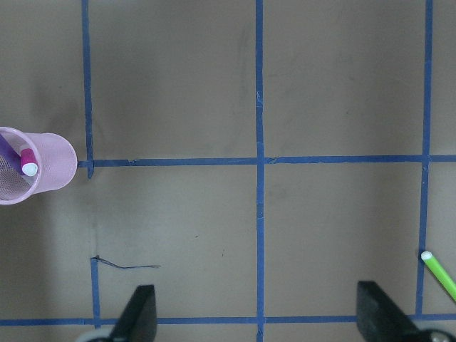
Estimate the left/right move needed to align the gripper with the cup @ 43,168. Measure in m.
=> Left: 0.220 m
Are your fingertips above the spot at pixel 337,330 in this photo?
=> Yes
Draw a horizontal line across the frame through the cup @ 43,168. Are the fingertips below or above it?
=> Below
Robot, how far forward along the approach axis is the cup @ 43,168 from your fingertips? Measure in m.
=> 0.208 m
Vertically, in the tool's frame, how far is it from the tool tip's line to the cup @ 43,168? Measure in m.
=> Up: 0.040 m
